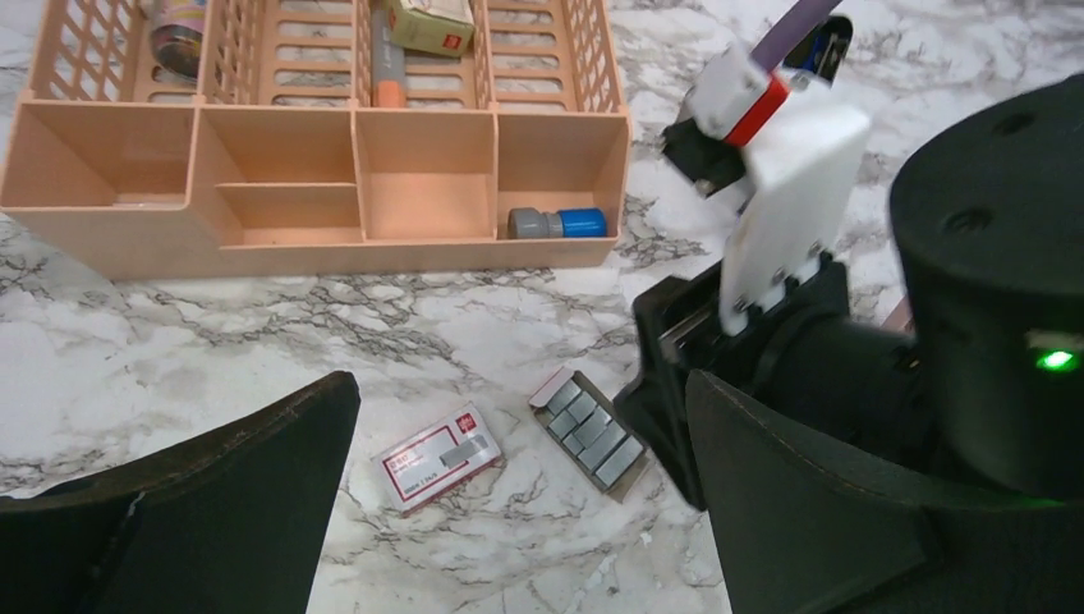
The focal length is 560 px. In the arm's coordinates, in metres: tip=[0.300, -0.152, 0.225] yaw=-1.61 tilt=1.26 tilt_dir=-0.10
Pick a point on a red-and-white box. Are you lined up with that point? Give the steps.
Red-and-white box: pixel (449, 450)
Where the gripper would land if lowered straight down: (473, 466)
Gap right in the picture ≈ -0.014 m
Gap up in the picture ≈ 0.008 m
Picture right, in the arm's axes = (cos(yaw), sin(yaw)) = (cos(-1.61), sin(-1.61)) = (-0.039, -0.999)
Picture up, in the arm's axes = (-sin(yaw), cos(yaw)) = (0.999, -0.039)
Move = gap right × picture right + gap up × picture up = -0.014 × (-0.039, -0.999) + 0.008 × (0.999, -0.039) = (0.009, 0.014) m
Target = tip + move = (0.300, -0.152) + (0.009, 0.014) = (0.309, -0.138) m
Distance to move = √(0.009² + 0.014²) = 0.017 m
Lined up (within 0.02 m)? 0.017 < 0.02, so yes
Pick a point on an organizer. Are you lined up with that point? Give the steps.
Organizer: pixel (242, 173)
Where the gripper would land if lowered straight down: (473, 466)
Gap right in the picture ≈ -0.155 m
Gap up in the picture ≈ 0.175 m
Picture right, in the arm's axes = (cos(yaw), sin(yaw)) = (cos(-1.61), sin(-1.61)) = (-0.039, -0.999)
Picture up, in the arm's axes = (-sin(yaw), cos(yaw)) = (0.999, -0.039)
Move = gap right × picture right + gap up × picture up = -0.155 × (-0.039, -0.999) + 0.175 × (0.999, -0.039) = (0.181, 0.148) m
Target = tip + move = (0.300, -0.152) + (0.181, 0.148) = (0.481, -0.004) m
Distance to move = √(0.181² + 0.148²) = 0.234 m
Lined up (within 0.02 m)? 0.234 ≥ 0.02, so no
